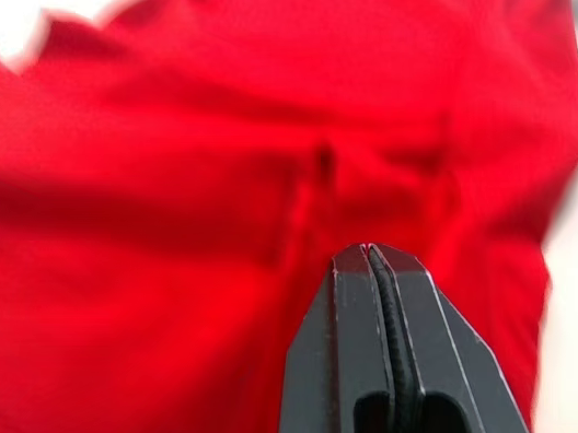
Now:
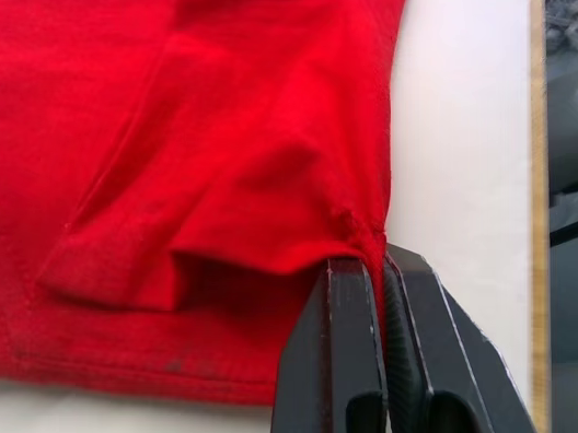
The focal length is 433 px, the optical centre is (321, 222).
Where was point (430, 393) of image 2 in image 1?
on the gripper
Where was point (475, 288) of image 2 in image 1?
out of view
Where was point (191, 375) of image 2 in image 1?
out of view
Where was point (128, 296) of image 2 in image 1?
out of view
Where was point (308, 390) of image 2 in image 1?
on the gripper
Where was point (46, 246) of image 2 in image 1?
out of view
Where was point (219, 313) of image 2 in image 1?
out of view
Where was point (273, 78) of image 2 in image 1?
hidden
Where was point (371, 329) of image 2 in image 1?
on the gripper
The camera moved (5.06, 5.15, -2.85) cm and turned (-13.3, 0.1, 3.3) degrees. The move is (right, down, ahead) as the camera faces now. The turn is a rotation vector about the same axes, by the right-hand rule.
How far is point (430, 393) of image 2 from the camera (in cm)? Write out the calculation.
Match in image 1: it moves with the camera, so can't triangulate
Depth ≈ 5.7 cm
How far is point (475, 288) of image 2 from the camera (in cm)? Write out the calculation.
Match in image 1: out of view, so can't triangulate
Depth ≈ 12.1 cm
